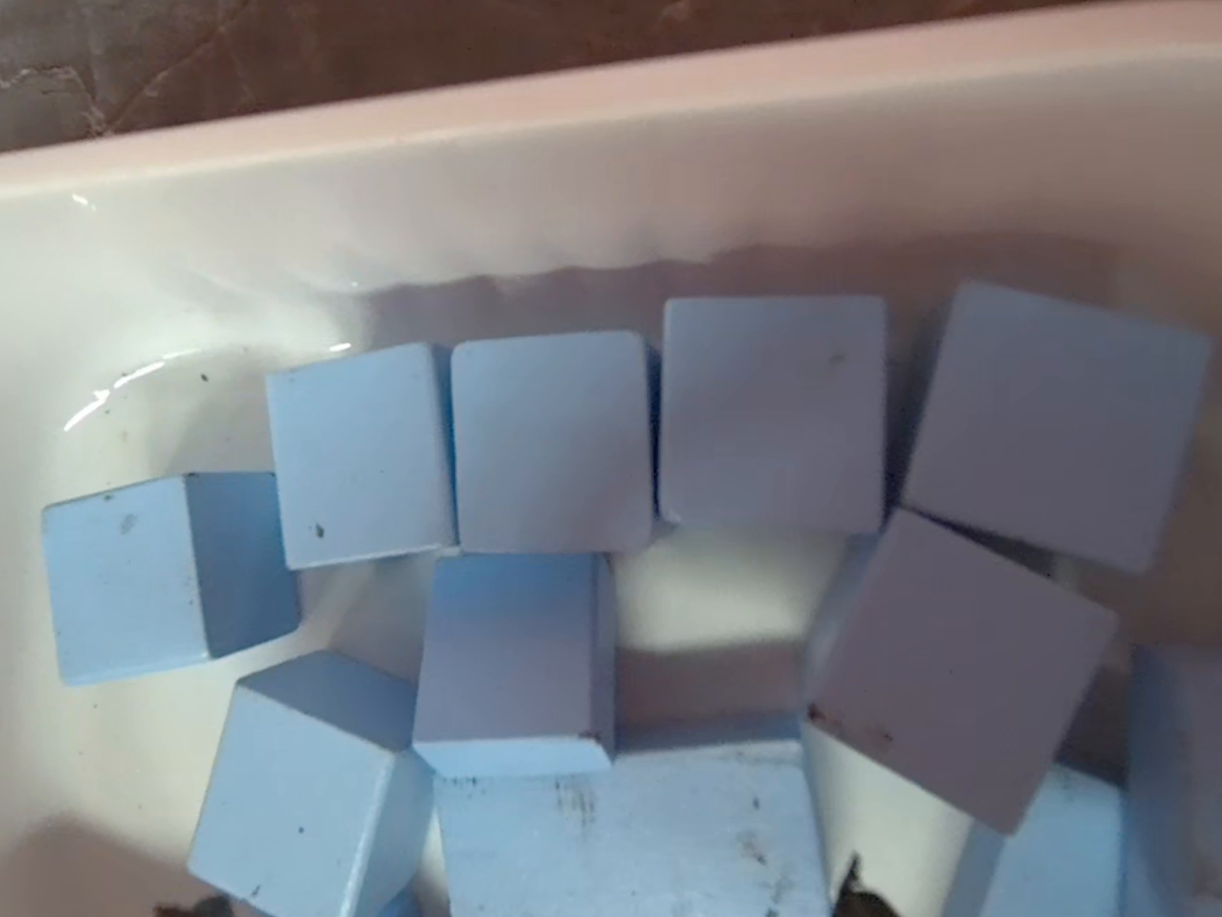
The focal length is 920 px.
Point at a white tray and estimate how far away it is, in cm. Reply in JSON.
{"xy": [507, 135], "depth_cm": 10.3}
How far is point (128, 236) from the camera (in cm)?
13.4
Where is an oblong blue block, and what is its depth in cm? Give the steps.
Location: (634, 845)
Edge pixels: (451, 888), (817, 827)
Apparent span = √((817 - 451)² + (888 - 827)²) = 371 px
Real span ≈ 5.9 cm
Depth = focal length × real span / apparent span = 920 × 5.9 / 371 = 14.6 cm
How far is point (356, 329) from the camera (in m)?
0.17
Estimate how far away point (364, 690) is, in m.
0.16
